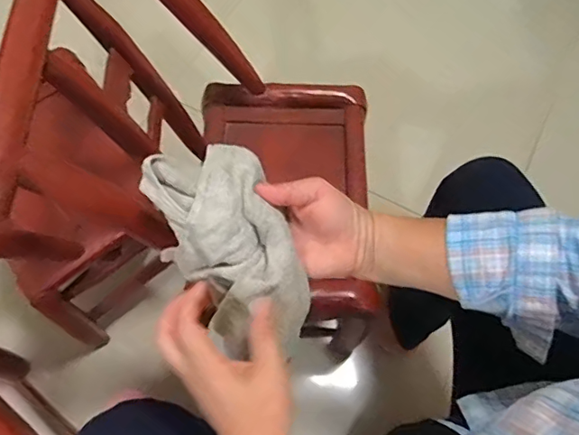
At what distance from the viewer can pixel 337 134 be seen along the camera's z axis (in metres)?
0.829

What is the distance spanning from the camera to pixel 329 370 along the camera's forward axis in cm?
92.0

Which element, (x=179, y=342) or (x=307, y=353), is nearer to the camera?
(x=179, y=342)

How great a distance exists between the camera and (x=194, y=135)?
2.381 feet

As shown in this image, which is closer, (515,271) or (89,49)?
(515,271)

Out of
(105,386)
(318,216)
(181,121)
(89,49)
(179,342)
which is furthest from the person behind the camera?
(105,386)

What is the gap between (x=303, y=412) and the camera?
0.877 meters

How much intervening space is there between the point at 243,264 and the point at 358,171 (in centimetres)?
41.3

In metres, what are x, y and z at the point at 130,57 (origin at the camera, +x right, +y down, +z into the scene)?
(-0.179, -0.180, 0.581)

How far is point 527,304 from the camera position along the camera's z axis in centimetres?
39.8

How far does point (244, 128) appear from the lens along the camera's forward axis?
82.0 cm

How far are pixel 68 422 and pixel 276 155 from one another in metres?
0.563

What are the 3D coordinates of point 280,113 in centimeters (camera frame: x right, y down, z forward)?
(-1.4, -16.5, 81.9)

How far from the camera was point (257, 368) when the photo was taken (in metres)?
0.376

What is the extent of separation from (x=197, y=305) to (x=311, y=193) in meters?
0.131

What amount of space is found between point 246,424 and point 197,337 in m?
0.071

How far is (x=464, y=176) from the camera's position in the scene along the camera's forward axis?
0.638m

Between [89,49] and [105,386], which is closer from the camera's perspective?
[89,49]

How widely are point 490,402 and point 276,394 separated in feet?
0.785

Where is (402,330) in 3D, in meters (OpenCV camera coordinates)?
(0.198, 0.198, 0.906)

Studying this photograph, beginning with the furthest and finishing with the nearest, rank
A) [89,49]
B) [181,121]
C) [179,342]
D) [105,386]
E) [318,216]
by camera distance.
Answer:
1. [105,386]
2. [181,121]
3. [89,49]
4. [318,216]
5. [179,342]

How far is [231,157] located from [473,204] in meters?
0.358

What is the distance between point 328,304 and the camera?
2.280ft
